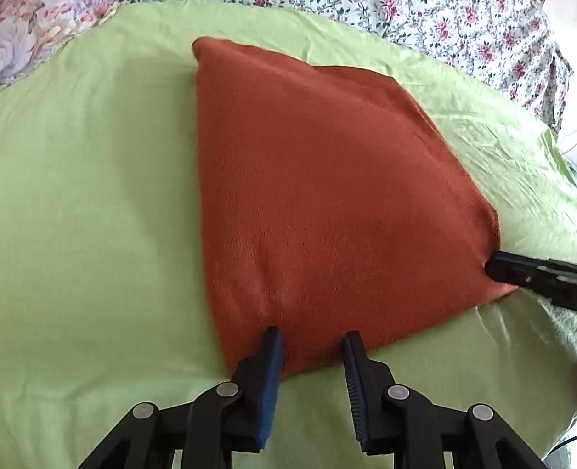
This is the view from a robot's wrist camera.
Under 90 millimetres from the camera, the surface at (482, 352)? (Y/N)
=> N.
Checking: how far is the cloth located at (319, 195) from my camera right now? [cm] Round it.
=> 15 centimetres.
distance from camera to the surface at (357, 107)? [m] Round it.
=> 0.21 metres.
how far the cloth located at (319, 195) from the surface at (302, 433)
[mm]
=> 115 millimetres.
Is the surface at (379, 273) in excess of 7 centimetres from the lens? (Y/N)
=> Y.
